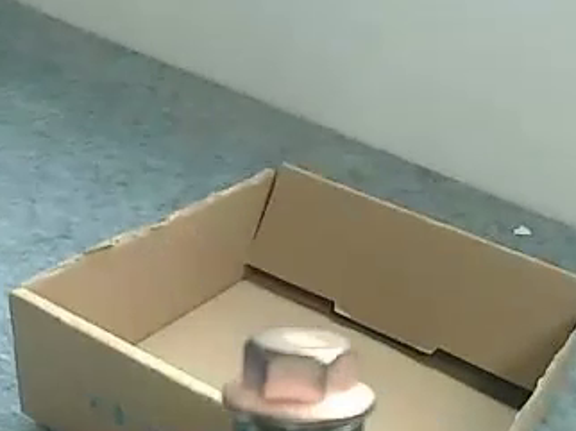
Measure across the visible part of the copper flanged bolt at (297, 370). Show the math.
True size ~ 1.3 cm
Edge pixels: (297, 329), (297, 424)
Size in pixels = 424 - 329 = 95 px
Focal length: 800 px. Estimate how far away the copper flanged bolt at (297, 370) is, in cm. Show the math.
Depth = focal length * true size / size in pixels = 800 * 1.3 / 95 = 10.9 cm
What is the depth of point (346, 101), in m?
0.523
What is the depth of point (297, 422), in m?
0.106
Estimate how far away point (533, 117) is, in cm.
45.9
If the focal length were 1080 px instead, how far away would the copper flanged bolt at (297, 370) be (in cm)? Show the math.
Depth = focal length * true size / size in pixels = 1080 * 1.3 / 95 = 14.8 cm
